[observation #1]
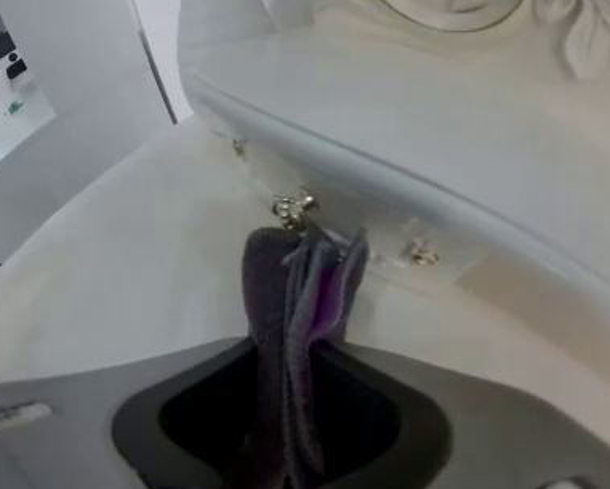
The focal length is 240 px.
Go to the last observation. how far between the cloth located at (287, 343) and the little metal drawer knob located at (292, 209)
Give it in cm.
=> 6.8 centimetres
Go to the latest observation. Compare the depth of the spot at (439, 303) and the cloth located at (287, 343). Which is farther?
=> The spot at (439, 303)
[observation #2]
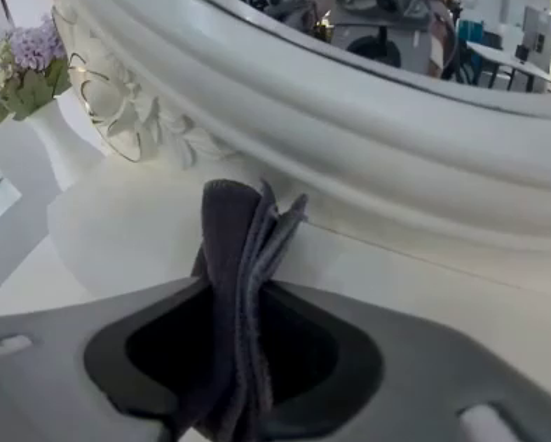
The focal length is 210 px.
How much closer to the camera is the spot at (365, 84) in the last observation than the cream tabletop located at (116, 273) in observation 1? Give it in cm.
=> 7.6 centimetres
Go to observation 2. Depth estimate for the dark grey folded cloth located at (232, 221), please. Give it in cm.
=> 10.8 centimetres
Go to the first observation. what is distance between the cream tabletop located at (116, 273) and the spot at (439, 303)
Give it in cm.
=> 21.8 centimetres
